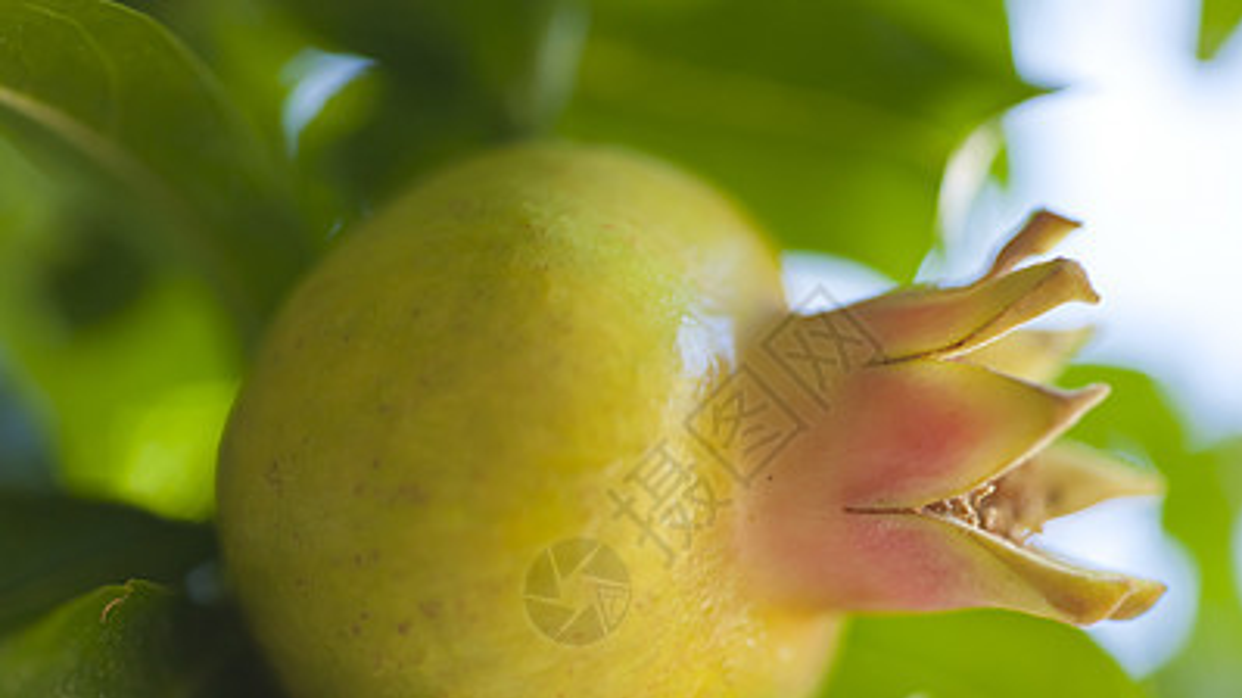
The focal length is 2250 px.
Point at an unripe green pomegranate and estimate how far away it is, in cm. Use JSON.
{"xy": [621, 490], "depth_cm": 19.7}
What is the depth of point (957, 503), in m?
0.216
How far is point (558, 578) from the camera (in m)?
0.196
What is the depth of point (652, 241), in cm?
21.3
